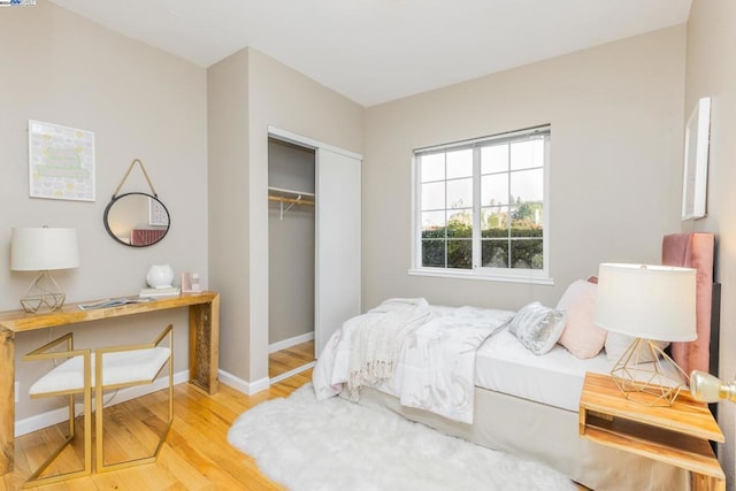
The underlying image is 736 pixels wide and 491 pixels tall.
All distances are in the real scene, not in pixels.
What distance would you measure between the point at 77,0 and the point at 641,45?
154 inches

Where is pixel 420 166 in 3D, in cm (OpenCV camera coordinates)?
(57, -86, 364)

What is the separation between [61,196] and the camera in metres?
2.24

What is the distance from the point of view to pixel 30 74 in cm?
213

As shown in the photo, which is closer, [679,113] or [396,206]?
[679,113]

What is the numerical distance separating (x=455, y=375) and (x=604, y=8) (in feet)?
8.49

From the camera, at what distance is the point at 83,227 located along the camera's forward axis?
7.73 feet

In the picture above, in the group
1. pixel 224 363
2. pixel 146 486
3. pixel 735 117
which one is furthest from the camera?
pixel 224 363

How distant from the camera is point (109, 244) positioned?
2.49 metres

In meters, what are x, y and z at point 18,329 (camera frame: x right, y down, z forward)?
(-1.86, 0.45, 1.79)

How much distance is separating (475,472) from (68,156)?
3.19 meters

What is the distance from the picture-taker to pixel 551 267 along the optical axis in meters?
2.83

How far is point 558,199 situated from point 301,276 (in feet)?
9.08

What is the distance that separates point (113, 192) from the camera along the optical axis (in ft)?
8.18

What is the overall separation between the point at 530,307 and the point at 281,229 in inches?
102

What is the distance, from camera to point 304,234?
399 cm

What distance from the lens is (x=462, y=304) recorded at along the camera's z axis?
3.28 metres

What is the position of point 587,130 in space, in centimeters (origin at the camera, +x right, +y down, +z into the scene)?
(175, -92, 267)

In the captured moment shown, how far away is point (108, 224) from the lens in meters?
2.46

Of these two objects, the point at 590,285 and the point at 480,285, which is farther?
the point at 480,285

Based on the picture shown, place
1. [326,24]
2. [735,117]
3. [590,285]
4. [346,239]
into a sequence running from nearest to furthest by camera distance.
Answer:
[735,117]
[590,285]
[326,24]
[346,239]

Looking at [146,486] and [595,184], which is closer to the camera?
[146,486]

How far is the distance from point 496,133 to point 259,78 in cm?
211
